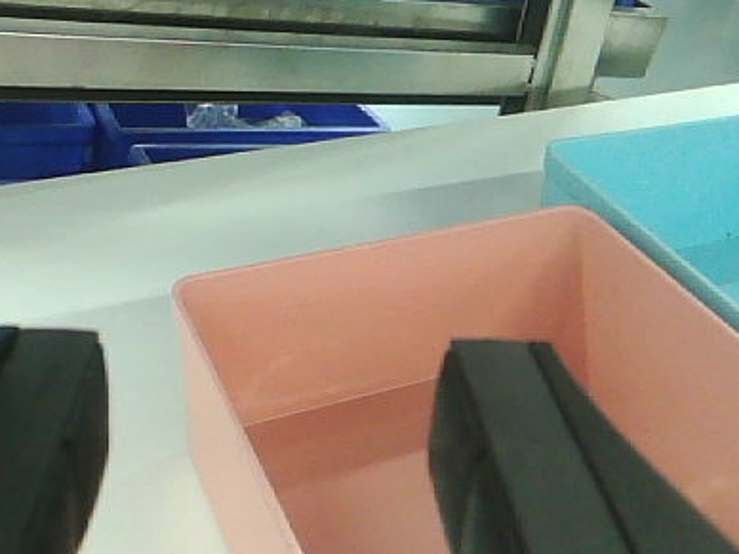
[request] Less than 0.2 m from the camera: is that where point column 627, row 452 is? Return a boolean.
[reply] true
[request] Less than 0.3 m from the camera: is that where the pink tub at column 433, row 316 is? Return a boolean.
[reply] false
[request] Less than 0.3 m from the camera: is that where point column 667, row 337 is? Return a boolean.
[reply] false
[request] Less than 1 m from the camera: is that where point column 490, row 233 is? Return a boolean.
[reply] true
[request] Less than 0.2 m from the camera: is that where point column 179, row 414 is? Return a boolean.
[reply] false
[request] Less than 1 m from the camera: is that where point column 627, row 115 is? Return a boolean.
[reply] true
